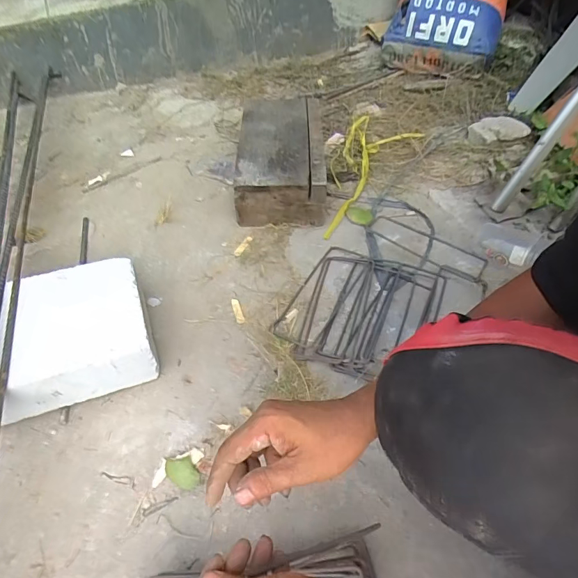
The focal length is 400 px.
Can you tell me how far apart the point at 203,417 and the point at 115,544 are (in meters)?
0.20

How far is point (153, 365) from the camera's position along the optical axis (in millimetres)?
635

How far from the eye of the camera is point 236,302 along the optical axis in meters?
0.77

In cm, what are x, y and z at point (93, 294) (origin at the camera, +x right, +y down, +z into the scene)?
(-31.6, 0.8, 65.2)

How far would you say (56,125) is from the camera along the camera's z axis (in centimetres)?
122.7

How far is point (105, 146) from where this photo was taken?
1133 mm

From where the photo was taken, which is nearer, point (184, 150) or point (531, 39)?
point (184, 150)

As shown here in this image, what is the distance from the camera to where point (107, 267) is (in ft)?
2.25

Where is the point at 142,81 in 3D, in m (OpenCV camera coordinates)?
(-0.505, -0.714, 1.387)

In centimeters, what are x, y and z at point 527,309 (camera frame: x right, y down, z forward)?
(21.8, 1.9, 36.9)

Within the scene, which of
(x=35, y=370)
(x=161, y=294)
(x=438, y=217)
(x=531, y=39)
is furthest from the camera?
(x=531, y=39)

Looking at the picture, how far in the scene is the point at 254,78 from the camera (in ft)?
4.60

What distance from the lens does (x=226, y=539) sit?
1.711 feet

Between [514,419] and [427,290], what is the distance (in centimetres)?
59.7

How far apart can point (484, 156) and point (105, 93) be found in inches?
46.82

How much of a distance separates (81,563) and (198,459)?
18.7cm

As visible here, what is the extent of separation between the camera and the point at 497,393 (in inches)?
7.57

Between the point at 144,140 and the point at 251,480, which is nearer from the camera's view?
the point at 251,480

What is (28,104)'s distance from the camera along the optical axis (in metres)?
1.22

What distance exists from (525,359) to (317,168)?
683mm

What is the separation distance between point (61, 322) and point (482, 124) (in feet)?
3.49

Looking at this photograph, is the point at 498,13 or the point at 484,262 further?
the point at 498,13

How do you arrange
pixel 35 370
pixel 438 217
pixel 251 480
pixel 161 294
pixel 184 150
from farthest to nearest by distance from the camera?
pixel 184 150
pixel 438 217
pixel 161 294
pixel 35 370
pixel 251 480
